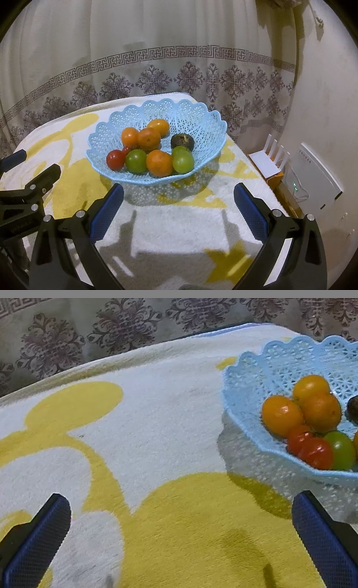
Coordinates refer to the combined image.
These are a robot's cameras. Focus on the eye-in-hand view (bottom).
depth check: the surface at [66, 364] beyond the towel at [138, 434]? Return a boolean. True
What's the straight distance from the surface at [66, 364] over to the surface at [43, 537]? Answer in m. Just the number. 0.489
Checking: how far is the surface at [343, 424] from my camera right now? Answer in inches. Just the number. 9.3
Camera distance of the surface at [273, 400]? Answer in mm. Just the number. 238
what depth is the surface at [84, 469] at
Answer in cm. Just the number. 26.8
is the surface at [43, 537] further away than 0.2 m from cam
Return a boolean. False
